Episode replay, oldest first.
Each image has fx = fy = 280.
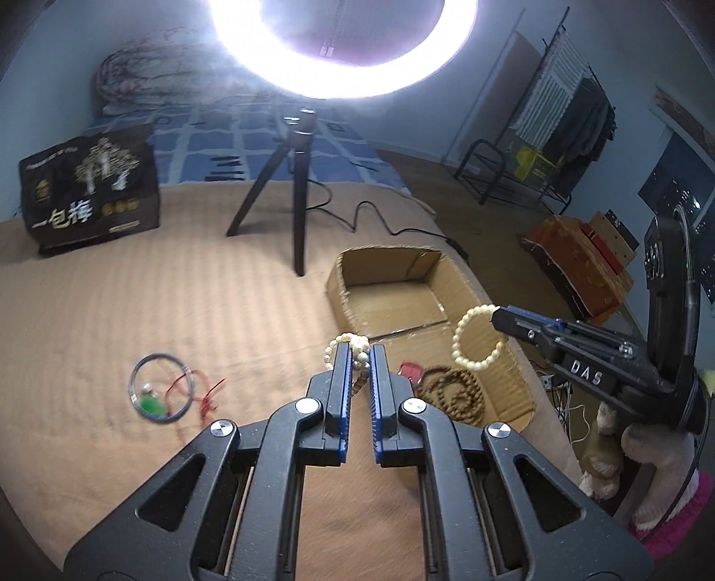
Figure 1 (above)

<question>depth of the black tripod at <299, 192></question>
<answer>12.1 inches</answer>
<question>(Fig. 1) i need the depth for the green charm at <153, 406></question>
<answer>7.2 inches</answer>
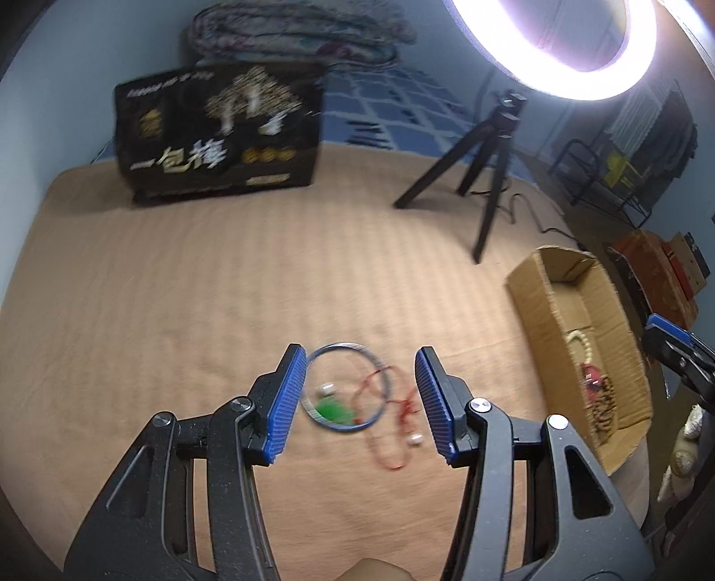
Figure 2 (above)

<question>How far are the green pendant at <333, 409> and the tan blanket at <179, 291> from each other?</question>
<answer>6.6 inches</answer>
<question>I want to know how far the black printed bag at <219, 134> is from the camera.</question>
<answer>9.0 inches</answer>
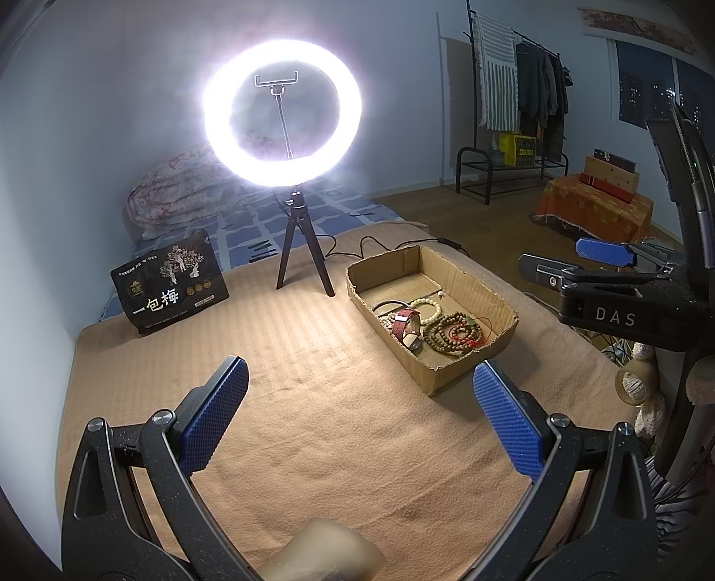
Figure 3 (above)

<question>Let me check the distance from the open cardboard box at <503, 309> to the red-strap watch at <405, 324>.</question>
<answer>6.2 inches</answer>
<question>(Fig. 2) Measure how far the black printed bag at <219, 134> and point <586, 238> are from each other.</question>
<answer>67.3 inches</answer>
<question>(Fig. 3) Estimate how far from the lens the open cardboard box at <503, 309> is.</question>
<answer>14.7 inches</answer>
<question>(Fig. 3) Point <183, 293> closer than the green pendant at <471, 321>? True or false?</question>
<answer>false</answer>
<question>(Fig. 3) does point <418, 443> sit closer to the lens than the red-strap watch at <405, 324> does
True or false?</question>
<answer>true</answer>
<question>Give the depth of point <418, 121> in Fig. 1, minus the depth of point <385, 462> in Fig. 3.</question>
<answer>53.9 inches</answer>
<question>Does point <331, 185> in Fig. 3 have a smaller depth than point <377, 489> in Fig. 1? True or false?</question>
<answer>false</answer>
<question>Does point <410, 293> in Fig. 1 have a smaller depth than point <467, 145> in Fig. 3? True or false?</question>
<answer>true</answer>
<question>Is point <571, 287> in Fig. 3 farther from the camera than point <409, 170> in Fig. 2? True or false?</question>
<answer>false</answer>
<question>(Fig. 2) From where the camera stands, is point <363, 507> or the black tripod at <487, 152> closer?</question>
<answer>point <363, 507></answer>
